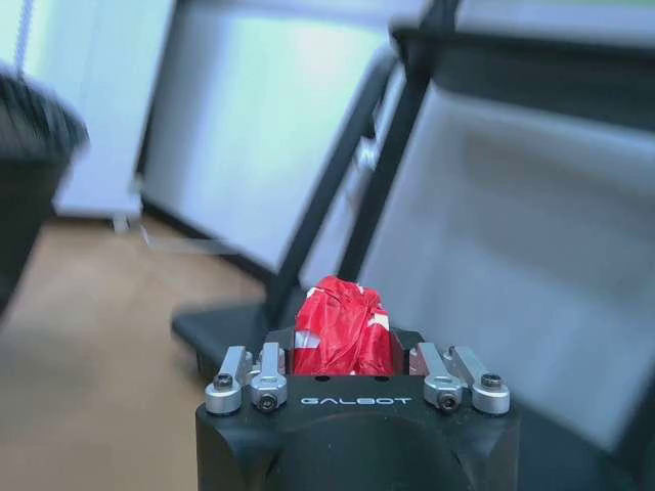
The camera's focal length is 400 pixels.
The camera sees the surface at <160, 257> at a depth of 1097 millimetres.
From the viewpoint of this photo, the surface at <224, 183> is 1197 millimetres away.
The vector from the surface at <628, 192> to the surface at <224, 183> has a length of 971 millimetres.
From the lens, the surface at <273, 315> is about 671 millimetres away.
Comparing the surface at <650, 349> with the surface at <575, 70>, the object at greater depth is the surface at <650, 349>.
Of the two, the surface at <628, 192> and the surface at <103, 52>, the farther is the surface at <103, 52>.
